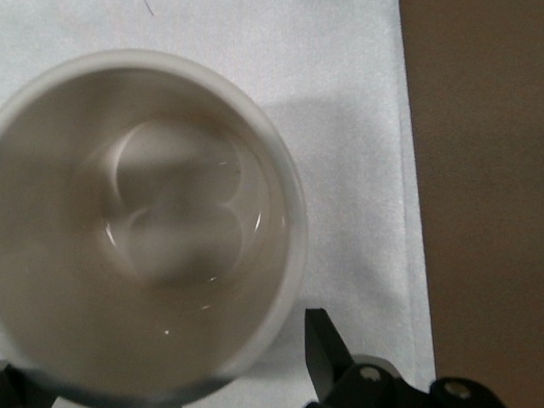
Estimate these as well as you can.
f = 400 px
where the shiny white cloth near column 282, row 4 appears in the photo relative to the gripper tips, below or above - Above
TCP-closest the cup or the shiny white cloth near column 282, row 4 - The cup
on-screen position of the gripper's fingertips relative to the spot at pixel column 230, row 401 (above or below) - Above
